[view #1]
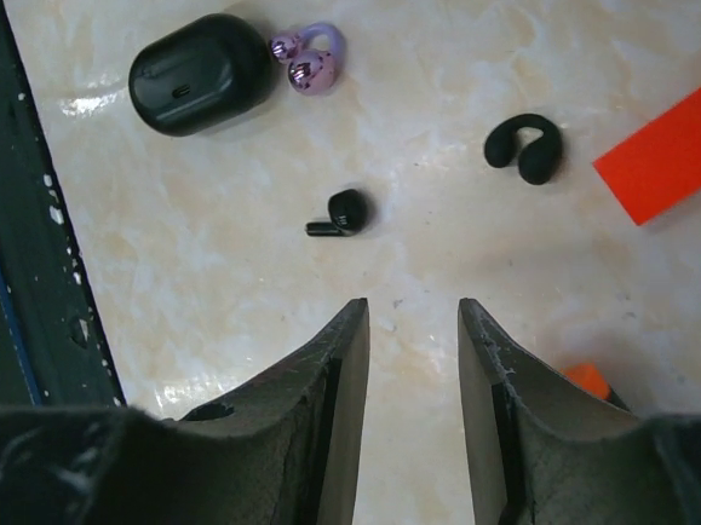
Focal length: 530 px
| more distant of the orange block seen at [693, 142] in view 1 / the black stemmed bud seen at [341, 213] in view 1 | the black stemmed bud |
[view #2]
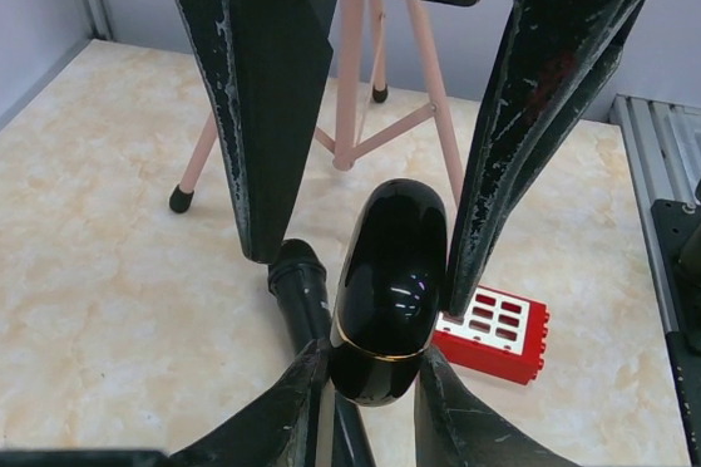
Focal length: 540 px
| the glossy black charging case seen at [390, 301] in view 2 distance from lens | 0.113 m |
